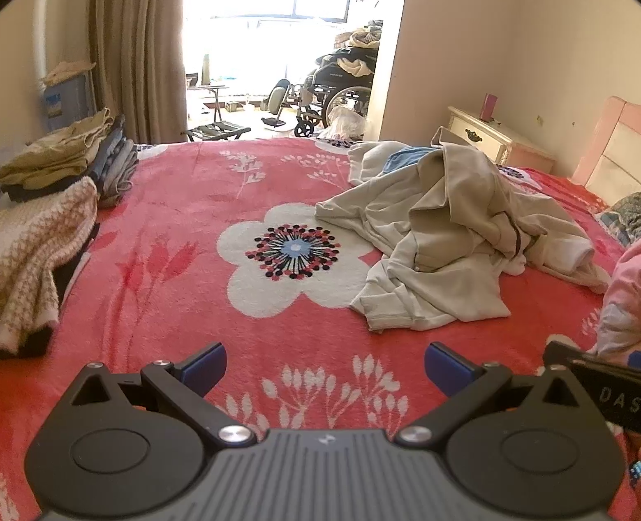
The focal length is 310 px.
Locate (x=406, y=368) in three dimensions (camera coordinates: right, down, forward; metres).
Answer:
(0.088, 0.111, 0.291)

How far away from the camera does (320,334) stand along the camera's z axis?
0.32 m

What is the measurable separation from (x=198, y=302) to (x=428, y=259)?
0.970 ft

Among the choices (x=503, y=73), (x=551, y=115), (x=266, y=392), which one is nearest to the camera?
(x=266, y=392)

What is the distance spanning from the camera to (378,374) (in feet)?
0.94

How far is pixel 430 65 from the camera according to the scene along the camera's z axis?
1.48 m

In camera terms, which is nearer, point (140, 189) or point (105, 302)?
point (105, 302)

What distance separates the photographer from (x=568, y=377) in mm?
69

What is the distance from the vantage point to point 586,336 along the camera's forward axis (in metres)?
0.35

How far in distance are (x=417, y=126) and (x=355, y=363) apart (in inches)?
70.48

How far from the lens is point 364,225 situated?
0.49 meters

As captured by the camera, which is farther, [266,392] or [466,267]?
[466,267]

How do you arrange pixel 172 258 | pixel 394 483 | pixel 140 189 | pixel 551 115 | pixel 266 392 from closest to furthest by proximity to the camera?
pixel 394 483 < pixel 266 392 < pixel 172 258 < pixel 140 189 < pixel 551 115

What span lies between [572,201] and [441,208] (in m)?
0.86

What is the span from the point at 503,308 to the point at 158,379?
408 mm

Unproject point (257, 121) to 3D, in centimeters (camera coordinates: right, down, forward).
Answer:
(-54.3, -119.6, 240.2)

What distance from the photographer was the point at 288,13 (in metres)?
2.42

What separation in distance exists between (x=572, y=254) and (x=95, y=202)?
2.864 feet

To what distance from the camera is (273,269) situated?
404mm

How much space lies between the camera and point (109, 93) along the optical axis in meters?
1.20

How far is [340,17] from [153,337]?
11.506 ft

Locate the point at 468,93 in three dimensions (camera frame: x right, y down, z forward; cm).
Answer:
(91.6, -106.1, 155.1)

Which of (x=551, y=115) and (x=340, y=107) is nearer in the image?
(x=551, y=115)
